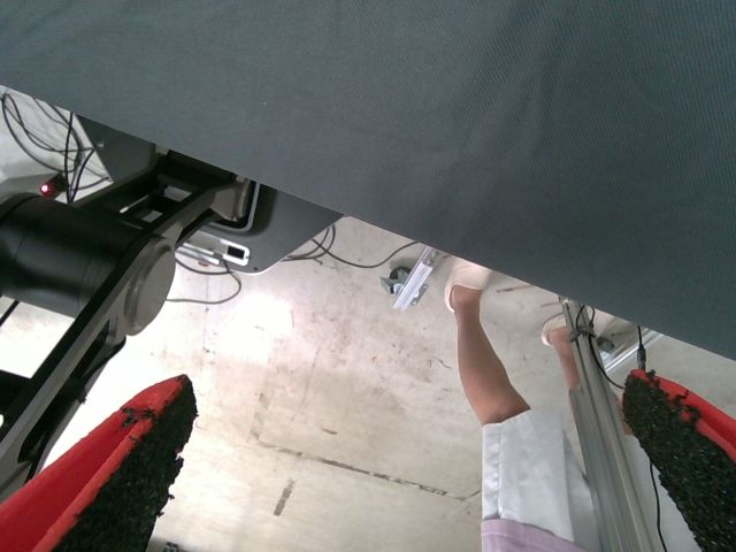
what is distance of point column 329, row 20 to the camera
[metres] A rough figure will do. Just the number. 0.17
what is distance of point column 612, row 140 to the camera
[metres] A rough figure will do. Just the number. 0.18
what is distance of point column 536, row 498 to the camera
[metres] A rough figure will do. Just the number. 0.76
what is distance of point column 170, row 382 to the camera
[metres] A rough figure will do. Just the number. 0.09
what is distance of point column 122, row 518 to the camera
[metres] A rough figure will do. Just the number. 0.07
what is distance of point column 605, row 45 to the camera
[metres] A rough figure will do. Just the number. 0.16
